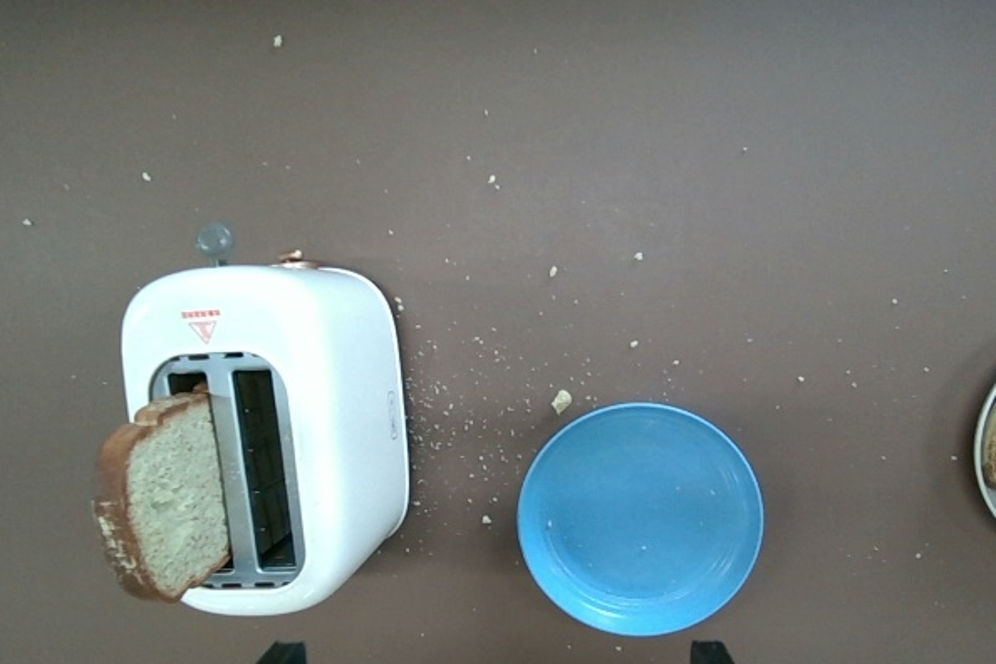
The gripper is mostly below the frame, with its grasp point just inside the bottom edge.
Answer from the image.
How far across, left or right, is the blue plate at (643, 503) from the jaws? -> 9.3 cm to the right.
Does the slice at (158, 507) lie on the left-hand or right-hand side of the gripper? -> Left.
need to line the fingers up with the toaster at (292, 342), which way, left or right? -> Left.
Along the viewing direction, how far away is the slice at (158, 507)? -> 34.6 cm.
What is the depth gap between the gripper fingertips and the toaster, along the approach direction only? -> 22.4 cm.
